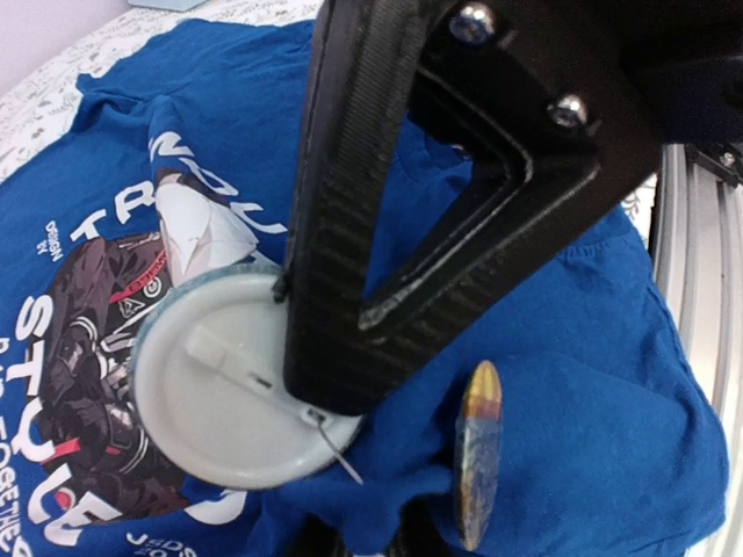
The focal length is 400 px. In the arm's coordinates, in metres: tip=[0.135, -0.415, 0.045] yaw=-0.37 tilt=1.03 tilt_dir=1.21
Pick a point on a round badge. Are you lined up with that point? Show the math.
Round badge: pixel (215, 406)
Going straight down, the gripper lands at: (370, 480)
Offset right in the picture: about -0.025 m
Offset up in the picture: about 0.006 m
Picture right, in the arm's axes = (cos(yaw), sin(yaw)) = (cos(-0.37), sin(-0.37)) = (0.932, -0.362)
Picture up, in the arm's axes = (-sin(yaw), cos(yaw)) = (0.362, 0.932)
Move = offset right * picture right + offset up * picture up = -0.025 * (0.932, -0.362) + 0.006 * (0.362, 0.932) = (-0.021, 0.015) m
New position = tip + move = (0.135, -0.415) + (-0.021, 0.015) = (0.114, -0.400) m
Distance to move = sqrt((-0.021)^2 + 0.015^2) = 0.026 m
Lined up (within 0.02 m)? 0.026 >= 0.02, so no
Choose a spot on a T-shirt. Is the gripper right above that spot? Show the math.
T-shirt: pixel (615, 457)
Going straight down, the gripper lands at: (370, 480)
Offset right in the picture: about 0.088 m
Offset up in the picture: about -0.001 m
Picture right, in the arm's axes = (cos(yaw), sin(yaw)) = (cos(-0.37), sin(-0.37)) = (0.932, -0.362)
Picture up, in the arm's axes = (-sin(yaw), cos(yaw)) = (0.362, 0.932)
Move = offset right * picture right + offset up * picture up = 0.088 * (0.932, -0.362) + (-0.001) * (0.362, 0.932) = (0.082, -0.033) m
New position = tip + move = (0.135, -0.415) + (0.082, -0.033) = (0.217, -0.448) m
Distance to move = sqrt(0.082^2 + (-0.033)^2) = 0.088 m
Lined up (within 0.02 m)? 0.088 >= 0.02, so no
